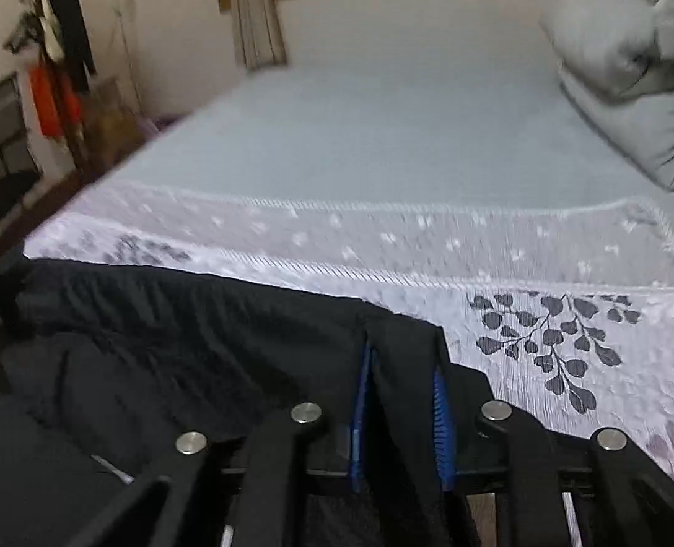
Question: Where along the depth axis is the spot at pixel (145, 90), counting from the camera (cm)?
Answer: 239.1 cm

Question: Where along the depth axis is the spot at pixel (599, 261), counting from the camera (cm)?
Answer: 38.2 cm

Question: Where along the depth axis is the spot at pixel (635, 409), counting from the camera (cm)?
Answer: 23.9 cm

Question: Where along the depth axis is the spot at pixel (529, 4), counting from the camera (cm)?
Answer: 125.6 cm

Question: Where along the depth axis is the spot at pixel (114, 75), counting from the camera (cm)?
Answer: 207.1 cm

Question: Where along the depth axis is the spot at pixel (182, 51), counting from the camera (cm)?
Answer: 209.6 cm

